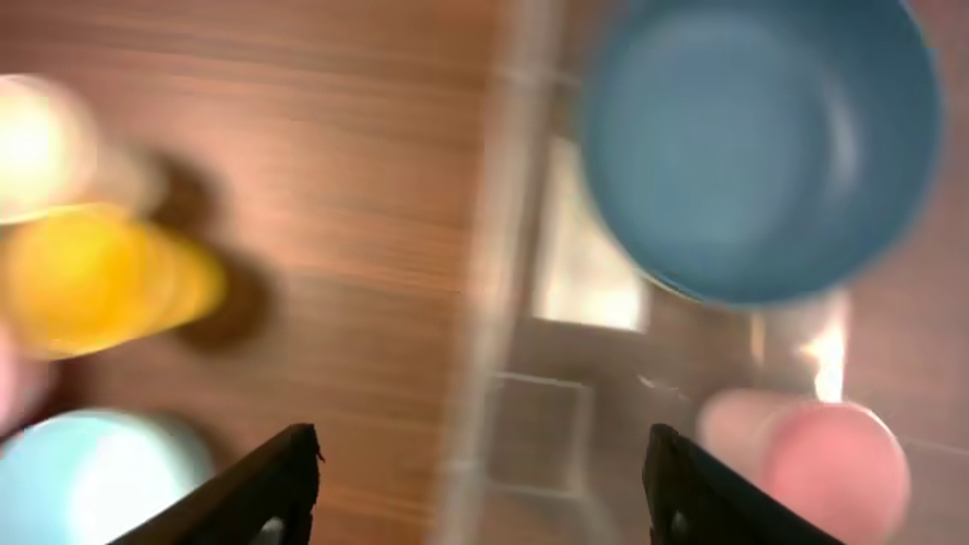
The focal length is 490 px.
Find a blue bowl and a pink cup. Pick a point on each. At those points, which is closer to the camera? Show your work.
Blue bowl: at (757, 144), depth ≈ 33.7 cm
Pink cup: at (812, 453), depth ≈ 21.3 cm
Compare the depths: 21.3 < 33.7
Closer to the camera: pink cup
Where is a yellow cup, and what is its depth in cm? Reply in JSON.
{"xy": [99, 280], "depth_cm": 22.4}
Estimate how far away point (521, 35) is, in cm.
34.4
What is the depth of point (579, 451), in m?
0.329
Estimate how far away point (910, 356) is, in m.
0.336
